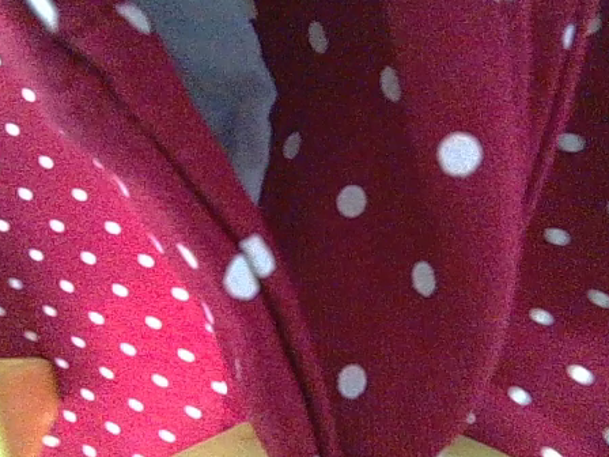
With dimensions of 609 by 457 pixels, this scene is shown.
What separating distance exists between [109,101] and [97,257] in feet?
0.275

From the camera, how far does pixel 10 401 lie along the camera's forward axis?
0.435 ft

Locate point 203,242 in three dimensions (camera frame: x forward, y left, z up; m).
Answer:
(0.066, 0.012, -0.002)

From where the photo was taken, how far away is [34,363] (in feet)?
0.489

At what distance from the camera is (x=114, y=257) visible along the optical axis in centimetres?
13.8

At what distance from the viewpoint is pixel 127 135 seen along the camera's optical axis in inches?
2.58

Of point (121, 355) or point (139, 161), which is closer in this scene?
point (139, 161)

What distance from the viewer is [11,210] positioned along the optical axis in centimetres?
14.4

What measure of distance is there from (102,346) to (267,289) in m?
0.096

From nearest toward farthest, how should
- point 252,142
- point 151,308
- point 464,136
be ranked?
1. point 464,136
2. point 252,142
3. point 151,308

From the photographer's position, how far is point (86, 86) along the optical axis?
65 millimetres

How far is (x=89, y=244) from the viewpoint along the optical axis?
140 mm

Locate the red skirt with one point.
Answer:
(415,174)

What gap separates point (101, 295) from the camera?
142 millimetres

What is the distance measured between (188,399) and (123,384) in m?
0.021

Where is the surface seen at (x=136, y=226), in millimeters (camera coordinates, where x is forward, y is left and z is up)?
(134, 42, 0)

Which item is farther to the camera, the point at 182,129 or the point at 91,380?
the point at 91,380
